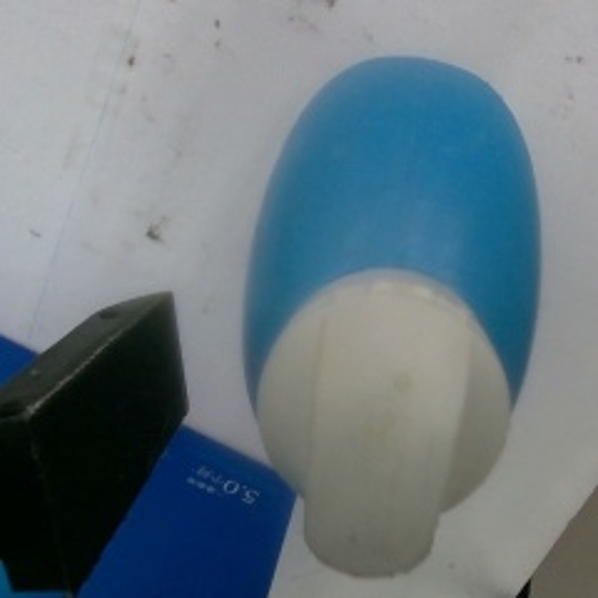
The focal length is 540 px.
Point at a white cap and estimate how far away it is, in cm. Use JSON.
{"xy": [384, 397], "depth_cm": 6.3}
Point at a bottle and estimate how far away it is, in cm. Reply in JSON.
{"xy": [394, 280], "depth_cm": 7.1}
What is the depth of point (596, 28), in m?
0.23
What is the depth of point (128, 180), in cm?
24.9
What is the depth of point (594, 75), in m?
0.23
